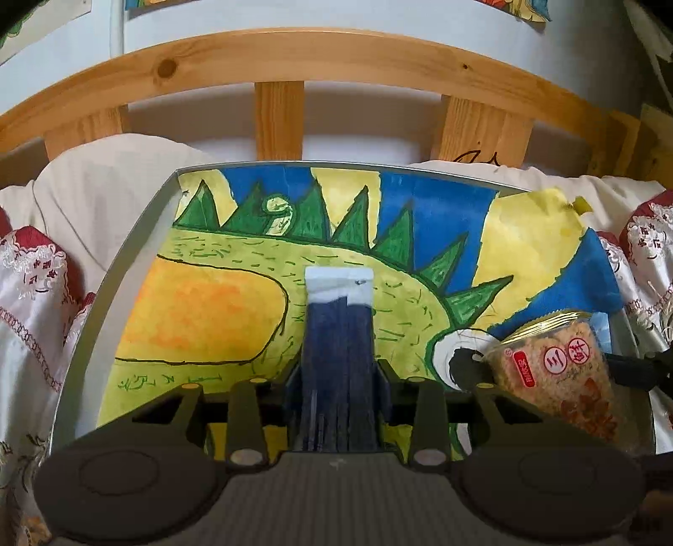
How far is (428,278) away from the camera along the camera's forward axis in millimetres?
209

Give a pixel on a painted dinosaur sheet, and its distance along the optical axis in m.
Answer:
(202, 311), 0.192 m

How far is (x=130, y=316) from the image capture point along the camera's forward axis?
186 mm

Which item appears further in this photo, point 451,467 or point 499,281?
point 499,281

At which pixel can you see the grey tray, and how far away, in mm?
(139, 235), 198 mm

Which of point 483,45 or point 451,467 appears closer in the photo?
point 451,467

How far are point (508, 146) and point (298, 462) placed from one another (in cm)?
37.5

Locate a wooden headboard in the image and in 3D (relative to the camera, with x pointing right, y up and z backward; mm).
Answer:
(277, 54), at (-54, 209, -213)

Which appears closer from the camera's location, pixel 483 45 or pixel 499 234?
pixel 499 234

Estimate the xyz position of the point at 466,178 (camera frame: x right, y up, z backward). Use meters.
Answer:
(0.103, 0.092, -0.226)

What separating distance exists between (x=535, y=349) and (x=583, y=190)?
23.0 centimetres

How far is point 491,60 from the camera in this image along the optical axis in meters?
0.227

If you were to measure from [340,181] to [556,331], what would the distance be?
0.619ft

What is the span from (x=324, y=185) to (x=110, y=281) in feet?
0.577

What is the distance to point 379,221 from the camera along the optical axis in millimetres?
231

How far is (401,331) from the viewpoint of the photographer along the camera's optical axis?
0.186m

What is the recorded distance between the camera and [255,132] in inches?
10.81

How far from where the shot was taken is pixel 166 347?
17.6 centimetres

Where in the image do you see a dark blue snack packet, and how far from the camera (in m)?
[338, 336], 0.163 m

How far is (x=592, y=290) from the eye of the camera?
179mm

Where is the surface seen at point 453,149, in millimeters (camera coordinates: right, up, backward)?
(124, 155, -298)
